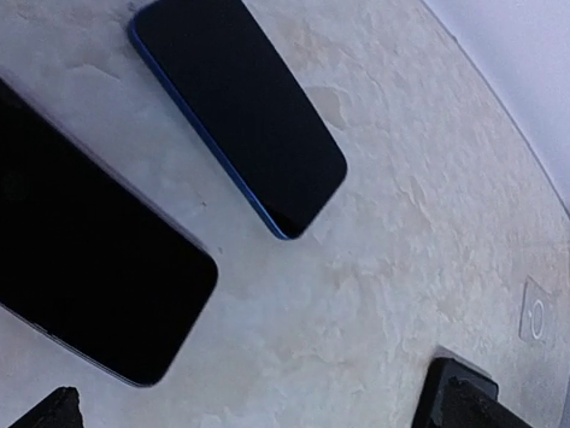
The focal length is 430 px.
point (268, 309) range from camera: 23 cm.
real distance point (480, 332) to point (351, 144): 25 cm.
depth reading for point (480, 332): 39 cm.
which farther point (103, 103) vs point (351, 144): Point (351, 144).
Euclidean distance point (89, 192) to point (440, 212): 28 cm.
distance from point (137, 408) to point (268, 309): 9 cm.
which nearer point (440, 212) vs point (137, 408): Point (137, 408).
